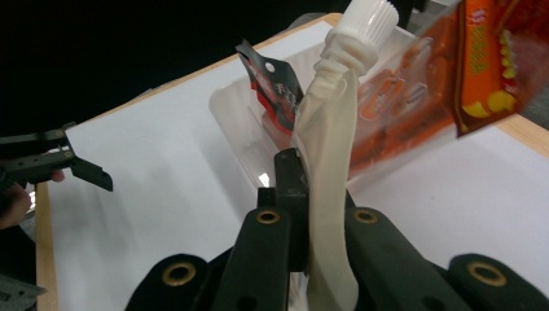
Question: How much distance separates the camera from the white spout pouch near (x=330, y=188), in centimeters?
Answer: ~7.6 centimeters

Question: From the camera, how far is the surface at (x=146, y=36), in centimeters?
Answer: ~106.0 centimeters

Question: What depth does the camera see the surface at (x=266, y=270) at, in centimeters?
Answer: ~5.6 centimeters

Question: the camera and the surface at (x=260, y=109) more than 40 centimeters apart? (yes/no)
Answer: No

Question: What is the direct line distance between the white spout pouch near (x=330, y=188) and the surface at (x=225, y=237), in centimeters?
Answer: ~23.6 centimeters

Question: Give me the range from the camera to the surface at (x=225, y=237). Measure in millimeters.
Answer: ~289 millimeters

